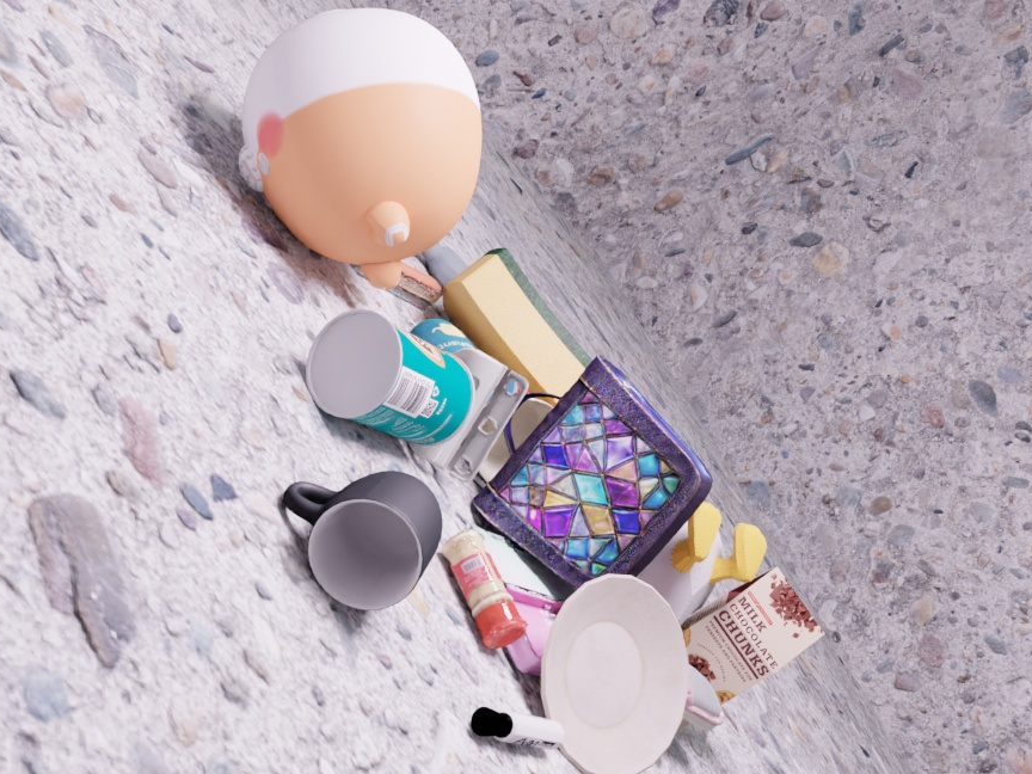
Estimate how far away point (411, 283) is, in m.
1.379
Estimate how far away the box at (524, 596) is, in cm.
111.8
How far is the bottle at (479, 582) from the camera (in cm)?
99.3
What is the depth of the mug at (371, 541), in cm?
82.3
